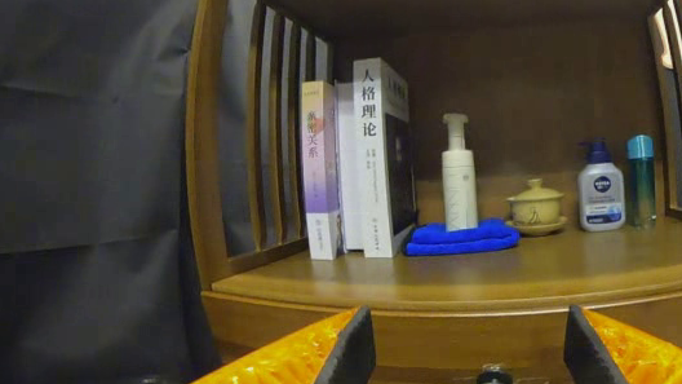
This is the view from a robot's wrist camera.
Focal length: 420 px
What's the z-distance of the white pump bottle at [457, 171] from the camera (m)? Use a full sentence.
Along the camera's viewing axis, the white pump bottle at [457, 171] is 0.530m out.
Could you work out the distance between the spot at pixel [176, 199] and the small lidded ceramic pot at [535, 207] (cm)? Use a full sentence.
Measured point to point, the spot at pixel [176, 199] and the small lidded ceramic pot at [535, 207] are 80.1cm apart.
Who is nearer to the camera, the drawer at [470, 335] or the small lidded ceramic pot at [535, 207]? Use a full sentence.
Of the small lidded ceramic pot at [535, 207] and the drawer at [470, 335], the one nearer the lens is the drawer.
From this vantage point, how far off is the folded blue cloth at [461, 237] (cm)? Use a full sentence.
From the lens, the folded blue cloth at [461, 237] is about 46.9cm away.
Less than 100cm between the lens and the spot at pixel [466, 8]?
yes
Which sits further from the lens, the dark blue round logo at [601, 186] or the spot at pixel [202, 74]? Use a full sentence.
Depth comparison of the spot at pixel [202, 74] and the dark blue round logo at [601, 186]: the farther is the dark blue round logo at [601, 186].
